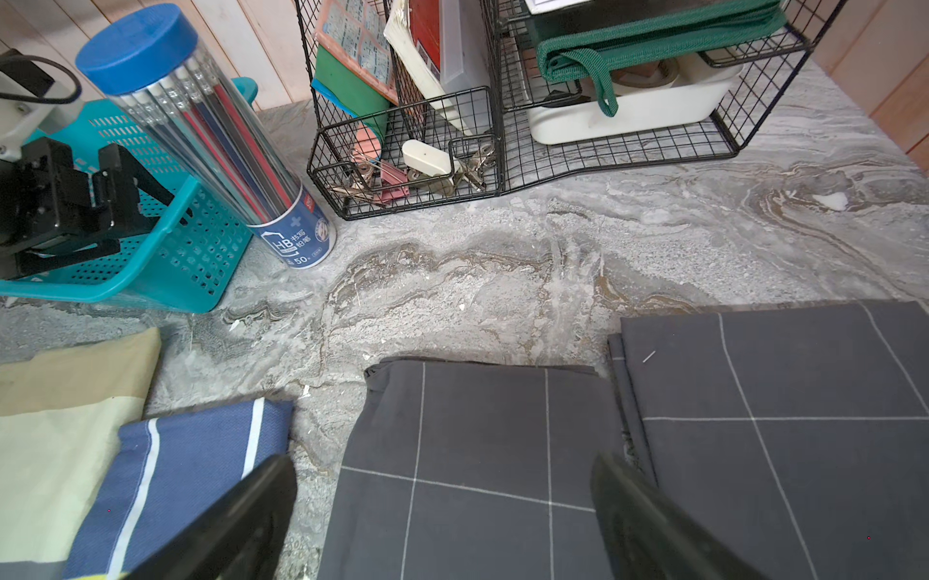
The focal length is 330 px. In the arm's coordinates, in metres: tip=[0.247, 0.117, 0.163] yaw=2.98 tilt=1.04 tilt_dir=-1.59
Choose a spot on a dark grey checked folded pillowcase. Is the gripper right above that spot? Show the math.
Dark grey checked folded pillowcase: pixel (478, 451)
Going straight down, the gripper lands at: (503, 490)
Offset right in the image ≈ -0.016 m
Offset up in the image ≈ 0.022 m
Image right, in the arm's axes = (cos(yaw), sin(yaw)) = (cos(2.98), sin(2.98)) = (-0.987, 0.161)
Image up, in the arm's axes = (-sin(yaw), cos(yaw)) = (-0.161, -0.987)
Move = offset right * image right + offset up * image up = -0.016 * (-0.987, 0.161) + 0.022 * (-0.161, -0.987) = (0.012, -0.024) m
Target = tip + move = (0.247, 0.117) + (0.012, -0.024) = (0.259, 0.093) m
Length of the move = sqrt(0.012^2 + (-0.024)^2) = 0.027 m
Lined up (within 0.02 m)? 0.027 >= 0.02, so no
